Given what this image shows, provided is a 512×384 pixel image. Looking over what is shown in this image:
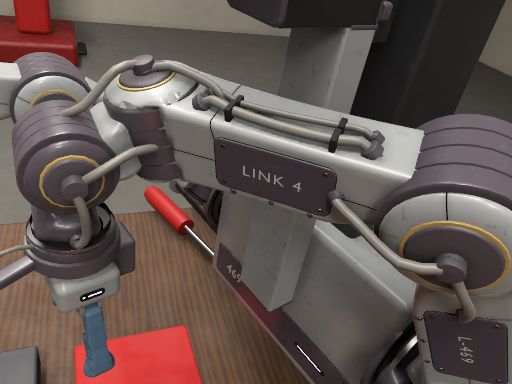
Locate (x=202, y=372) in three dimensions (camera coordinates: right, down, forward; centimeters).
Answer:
(-9.0, 30.2, 71.9)

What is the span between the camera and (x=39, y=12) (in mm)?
3781

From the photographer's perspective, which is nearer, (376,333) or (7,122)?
(376,333)

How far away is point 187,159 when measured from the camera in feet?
0.94

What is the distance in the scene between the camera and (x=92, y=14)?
5.22m

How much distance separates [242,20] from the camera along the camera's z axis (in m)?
5.92

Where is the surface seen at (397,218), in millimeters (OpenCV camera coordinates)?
(75, 14, 229)

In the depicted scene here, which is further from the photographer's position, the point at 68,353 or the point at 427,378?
the point at 68,353

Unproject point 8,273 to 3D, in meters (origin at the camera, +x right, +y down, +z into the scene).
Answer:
(-0.171, 0.056, 0.297)

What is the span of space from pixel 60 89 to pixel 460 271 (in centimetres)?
41.6

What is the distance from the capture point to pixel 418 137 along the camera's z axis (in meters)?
0.25

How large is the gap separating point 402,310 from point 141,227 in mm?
721

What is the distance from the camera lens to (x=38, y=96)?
1.456ft

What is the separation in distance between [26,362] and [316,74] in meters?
0.59

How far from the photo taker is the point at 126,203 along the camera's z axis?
2.46 metres

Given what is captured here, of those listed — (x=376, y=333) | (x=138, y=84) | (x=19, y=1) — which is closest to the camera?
(x=138, y=84)

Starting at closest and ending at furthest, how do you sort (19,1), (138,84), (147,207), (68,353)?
(138,84) < (68,353) < (147,207) < (19,1)

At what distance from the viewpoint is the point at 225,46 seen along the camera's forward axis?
535.5 cm

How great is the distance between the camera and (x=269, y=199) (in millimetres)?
282

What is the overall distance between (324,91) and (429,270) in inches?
6.90

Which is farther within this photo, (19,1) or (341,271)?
(19,1)

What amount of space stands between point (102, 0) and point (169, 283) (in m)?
5.25

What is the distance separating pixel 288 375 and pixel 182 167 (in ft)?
1.86
